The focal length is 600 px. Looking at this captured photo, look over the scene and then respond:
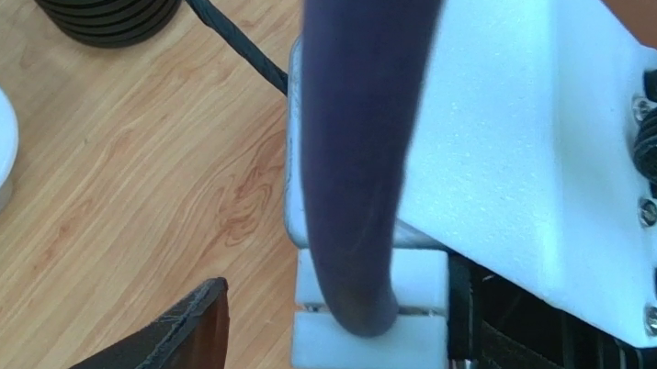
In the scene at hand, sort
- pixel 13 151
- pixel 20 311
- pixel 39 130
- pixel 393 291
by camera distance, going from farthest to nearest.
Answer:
pixel 39 130
pixel 20 311
pixel 13 151
pixel 393 291

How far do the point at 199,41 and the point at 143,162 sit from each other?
8.9cm

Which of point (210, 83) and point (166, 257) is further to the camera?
point (210, 83)

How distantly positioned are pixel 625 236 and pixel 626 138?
0.02 meters

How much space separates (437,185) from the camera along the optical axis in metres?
0.09

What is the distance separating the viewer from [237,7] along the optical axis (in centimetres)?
40.5

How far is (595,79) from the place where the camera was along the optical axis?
108mm

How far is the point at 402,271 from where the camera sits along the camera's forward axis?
9.0 cm

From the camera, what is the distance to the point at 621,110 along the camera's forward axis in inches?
4.55

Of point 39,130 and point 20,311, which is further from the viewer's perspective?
point 39,130

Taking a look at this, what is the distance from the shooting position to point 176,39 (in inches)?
15.62

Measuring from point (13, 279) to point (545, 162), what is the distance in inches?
13.83

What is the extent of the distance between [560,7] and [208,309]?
0.279 feet

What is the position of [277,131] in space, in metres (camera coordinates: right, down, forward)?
(-0.033, -0.034, 0.389)

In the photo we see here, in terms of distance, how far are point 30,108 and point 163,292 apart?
0.14 metres

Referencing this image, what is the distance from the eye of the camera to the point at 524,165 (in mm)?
92

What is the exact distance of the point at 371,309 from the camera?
0.272 ft

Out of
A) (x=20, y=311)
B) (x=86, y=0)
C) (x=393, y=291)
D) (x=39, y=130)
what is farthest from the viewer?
(x=39, y=130)

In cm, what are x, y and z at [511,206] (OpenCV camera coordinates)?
(2.8, 0.3, 9.1)

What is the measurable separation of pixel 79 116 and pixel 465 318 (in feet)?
1.14

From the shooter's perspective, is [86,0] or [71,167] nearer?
[86,0]

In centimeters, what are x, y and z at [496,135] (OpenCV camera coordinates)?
(2.6, -0.7, 9.3)

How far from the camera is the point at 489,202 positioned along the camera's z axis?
91 millimetres
